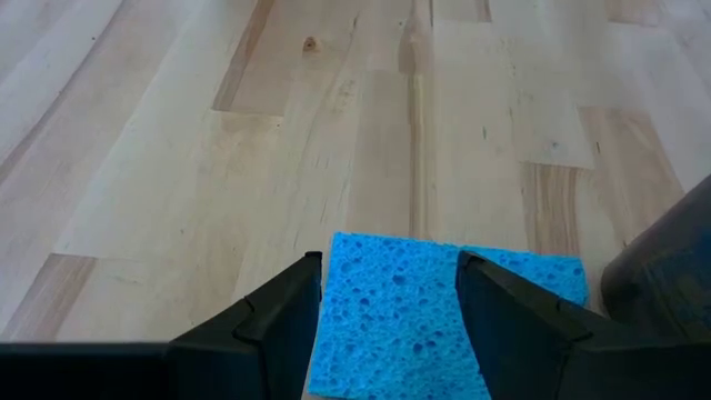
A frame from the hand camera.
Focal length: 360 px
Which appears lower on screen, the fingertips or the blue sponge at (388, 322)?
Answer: the blue sponge at (388, 322)
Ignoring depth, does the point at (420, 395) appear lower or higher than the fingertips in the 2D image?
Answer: lower
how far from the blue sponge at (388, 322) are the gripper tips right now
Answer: 3.7 cm
